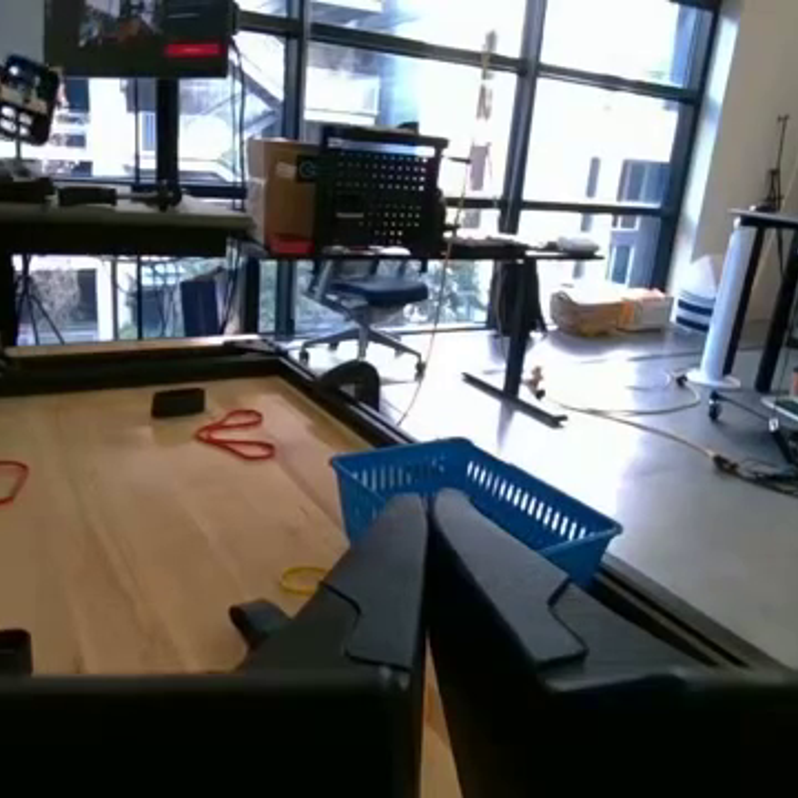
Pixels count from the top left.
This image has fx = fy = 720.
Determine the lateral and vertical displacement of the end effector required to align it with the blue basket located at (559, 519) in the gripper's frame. right by 4 inches / down by 7 inches
